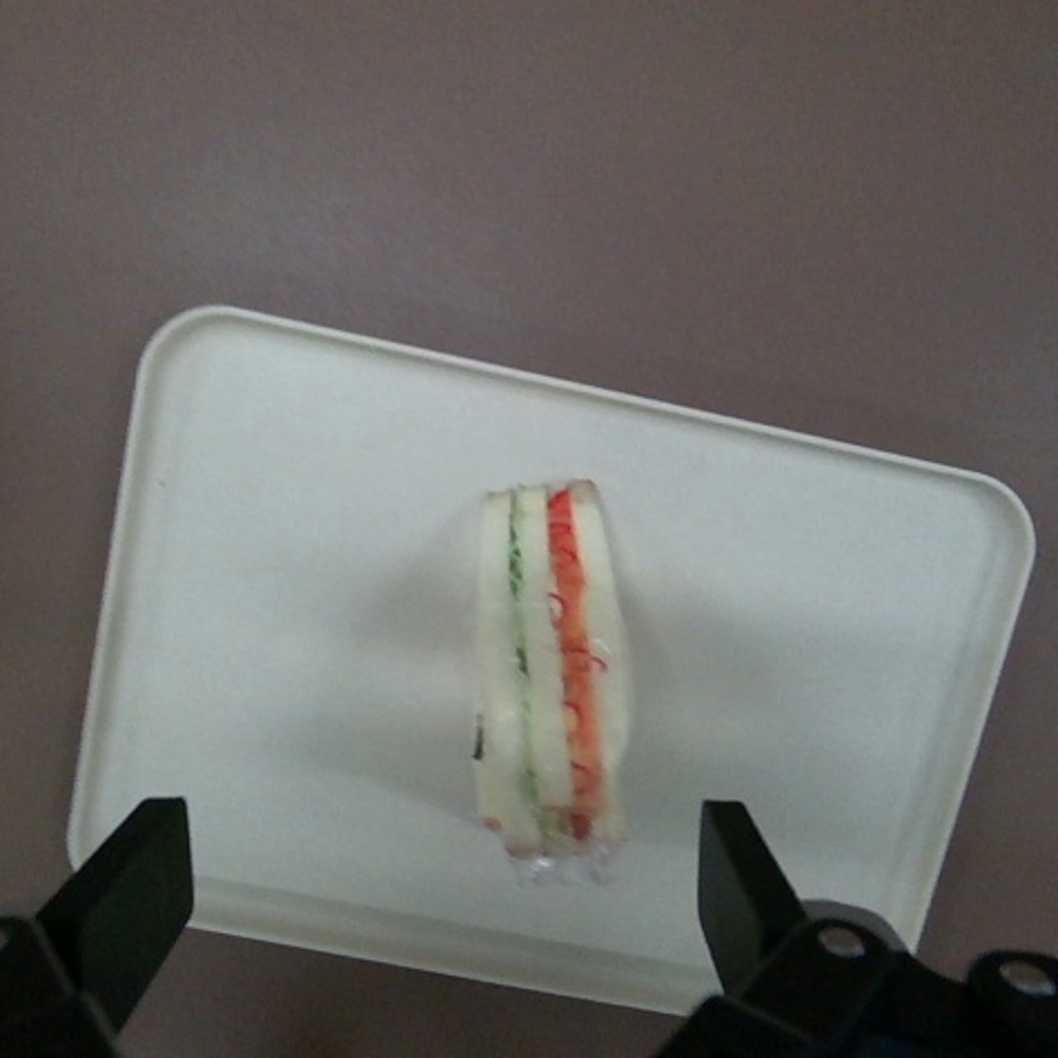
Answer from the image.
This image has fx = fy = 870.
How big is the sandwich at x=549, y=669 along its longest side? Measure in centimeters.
14.6
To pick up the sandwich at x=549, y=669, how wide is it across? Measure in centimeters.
5.6
